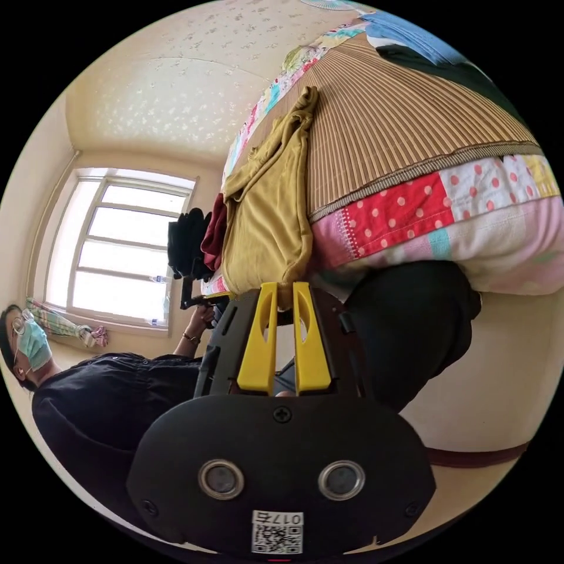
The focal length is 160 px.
Is the point at x=245, y=328 farther from the camera than the point at x=210, y=184, or is it the other way around? -> The point at x=210, y=184
how far between the point at x=406, y=255 and the point at x=210, y=184 -> ~2.182 meters
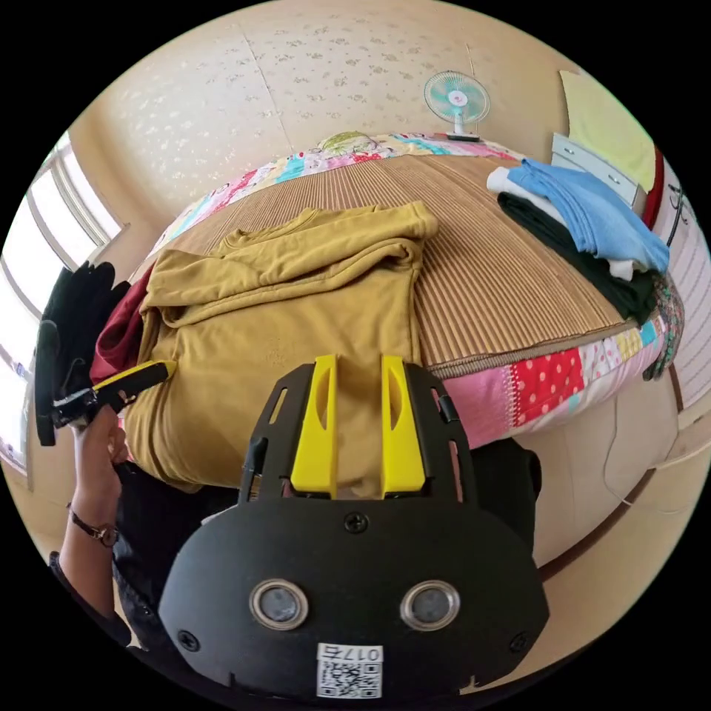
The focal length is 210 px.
Is the point at x=468, y=222 farther from the camera than the point at x=470, y=190, or is it the other way around? -> The point at x=470, y=190
how far between the point at x=504, y=292 and the point at x=416, y=180 -> ~0.423 meters
